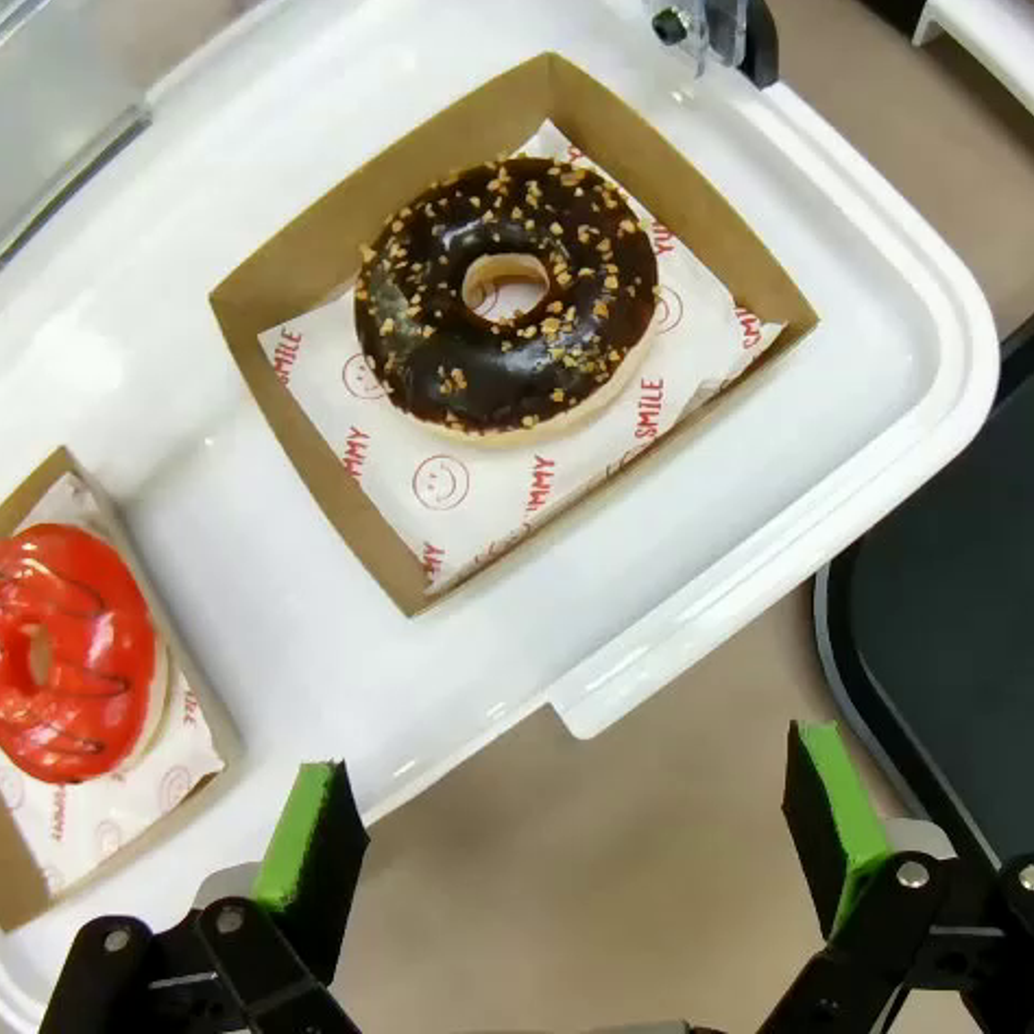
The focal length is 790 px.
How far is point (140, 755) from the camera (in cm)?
25.2
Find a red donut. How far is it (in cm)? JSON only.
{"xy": [66, 686], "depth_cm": 22.5}
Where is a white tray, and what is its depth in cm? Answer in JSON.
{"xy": [86, 347], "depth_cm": 28.4}
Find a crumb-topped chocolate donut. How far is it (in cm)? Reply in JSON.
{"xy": [535, 217], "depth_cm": 21.9}
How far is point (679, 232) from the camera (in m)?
0.239
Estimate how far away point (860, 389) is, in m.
0.231
